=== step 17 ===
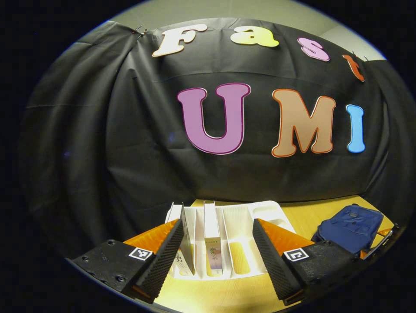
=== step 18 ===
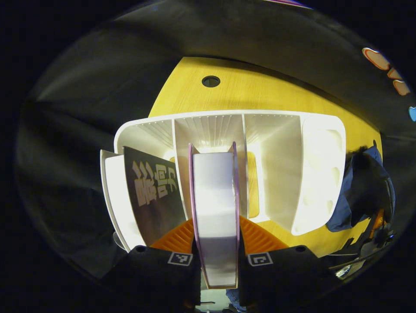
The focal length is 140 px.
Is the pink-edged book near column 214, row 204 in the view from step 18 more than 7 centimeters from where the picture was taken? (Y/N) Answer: Y
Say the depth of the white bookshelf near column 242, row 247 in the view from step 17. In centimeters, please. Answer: 35 centimeters
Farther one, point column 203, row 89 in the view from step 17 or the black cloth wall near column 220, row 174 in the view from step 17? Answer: The black cloth wall near column 220, row 174 in the view from step 17
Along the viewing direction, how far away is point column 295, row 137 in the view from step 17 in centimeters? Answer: 47 centimeters
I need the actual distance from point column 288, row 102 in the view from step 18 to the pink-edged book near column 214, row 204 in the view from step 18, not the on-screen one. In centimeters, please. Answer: 39 centimeters
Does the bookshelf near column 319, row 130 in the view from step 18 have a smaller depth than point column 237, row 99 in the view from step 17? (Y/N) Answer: Y
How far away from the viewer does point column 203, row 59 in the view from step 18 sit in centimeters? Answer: 35 centimeters
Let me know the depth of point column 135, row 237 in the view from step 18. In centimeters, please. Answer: 9 centimeters
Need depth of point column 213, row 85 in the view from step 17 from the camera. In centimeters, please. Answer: 49 centimeters
